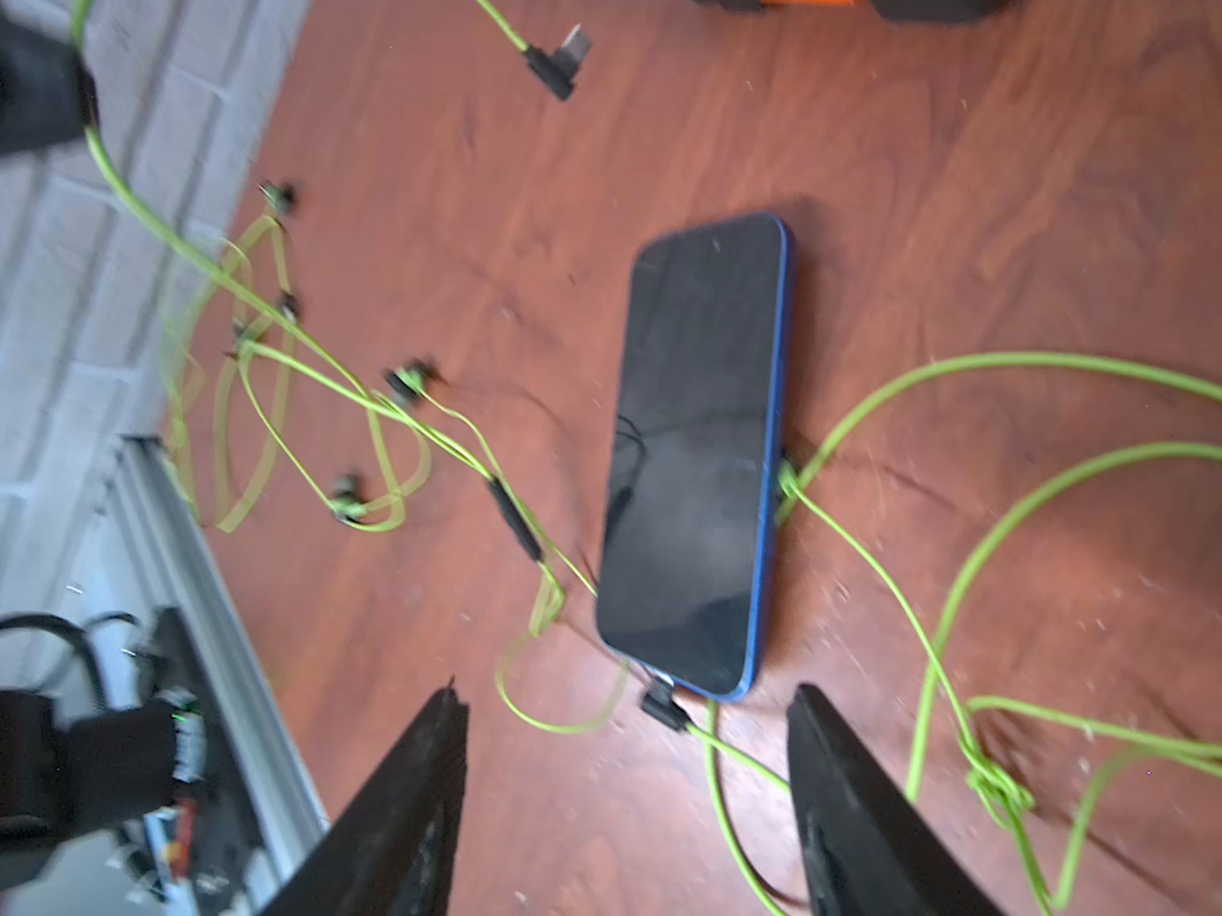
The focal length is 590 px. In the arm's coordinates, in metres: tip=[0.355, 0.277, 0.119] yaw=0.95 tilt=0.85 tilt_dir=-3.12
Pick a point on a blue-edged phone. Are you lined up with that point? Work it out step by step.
Blue-edged phone: pixel (696, 448)
Where the gripper would land if lowered straight down: (632, 724)
Gap right in the image ≈ -0.037 m (measured in the arm's xy plane; from this camera angle, the point appears right of the landing spot)
Gap up in the image ≈ 0.051 m
Image right, in the arm's axes = (cos(yaw), sin(yaw)) = (cos(0.95), sin(0.95)) = (0.582, 0.813)
Image up, in the arm's axes = (-sin(yaw), cos(yaw)) = (-0.813, 0.582)
Move = gap right × image right + gap up × image up = -0.037 × (0.582, 0.813) + 0.051 × (-0.813, 0.582) = (-0.063, 0.000) m
Target = tip + move = (0.355, 0.277) + (-0.063, 0.000) = (0.292, 0.277) m
Length of the move = √((-0.063)² + 0.000²) = 0.063 m
Lined up (within 0.02 m)? 0.063 ≥ 0.02, so no
